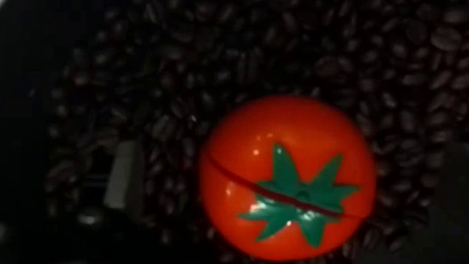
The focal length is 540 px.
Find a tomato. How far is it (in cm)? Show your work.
Position in the image: (286, 170)
Endpoints: (199, 184), (375, 171)
Apparent span = √((375 − 199)² + (184 − 171)²) = 176 px
True span ≈ 6.2 cm
Distance from the camera = focal length × true span / apparent span = 540 × 6.2 / 176 = 19.0 cm
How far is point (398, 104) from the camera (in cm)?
20.7
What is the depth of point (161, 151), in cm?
22.1
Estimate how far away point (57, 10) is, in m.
0.157
